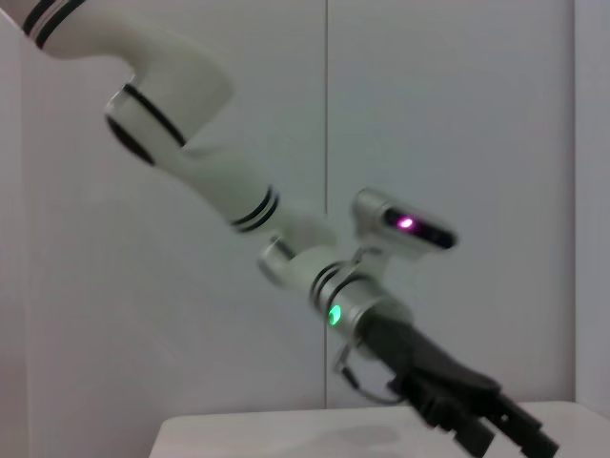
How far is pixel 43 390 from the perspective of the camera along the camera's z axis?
2.338 feet

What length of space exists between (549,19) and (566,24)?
26mm

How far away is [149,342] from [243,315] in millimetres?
121

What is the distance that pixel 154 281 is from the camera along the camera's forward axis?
72.3 centimetres

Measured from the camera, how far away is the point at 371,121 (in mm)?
748

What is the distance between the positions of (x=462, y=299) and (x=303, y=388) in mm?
248

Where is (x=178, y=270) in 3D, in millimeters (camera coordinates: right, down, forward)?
(-167, 50, 726)

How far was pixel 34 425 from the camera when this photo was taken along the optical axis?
28.12 inches

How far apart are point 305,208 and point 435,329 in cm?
24.5

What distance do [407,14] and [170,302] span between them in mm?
475

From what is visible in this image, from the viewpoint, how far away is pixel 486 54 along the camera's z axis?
767mm

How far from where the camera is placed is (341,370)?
77.1cm

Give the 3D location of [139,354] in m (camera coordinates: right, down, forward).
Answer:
(-0.216, 0.155, 0.728)

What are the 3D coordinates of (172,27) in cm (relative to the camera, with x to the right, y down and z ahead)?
(-16.7, -24.4, 69.7)

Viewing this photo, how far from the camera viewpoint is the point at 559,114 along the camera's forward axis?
795 mm

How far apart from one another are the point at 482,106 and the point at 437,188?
0.124 metres

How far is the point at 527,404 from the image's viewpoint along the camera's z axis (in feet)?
2.672

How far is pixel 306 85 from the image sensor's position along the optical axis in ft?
2.392
